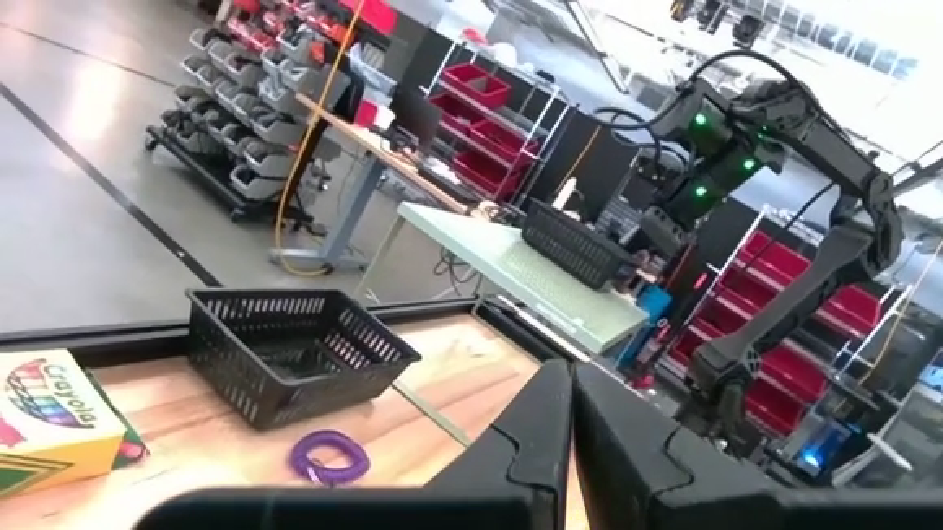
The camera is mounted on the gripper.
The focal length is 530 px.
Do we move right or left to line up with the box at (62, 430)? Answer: Left.
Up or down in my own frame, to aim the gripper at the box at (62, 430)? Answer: Down.
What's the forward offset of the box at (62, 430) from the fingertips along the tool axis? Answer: 114mm.
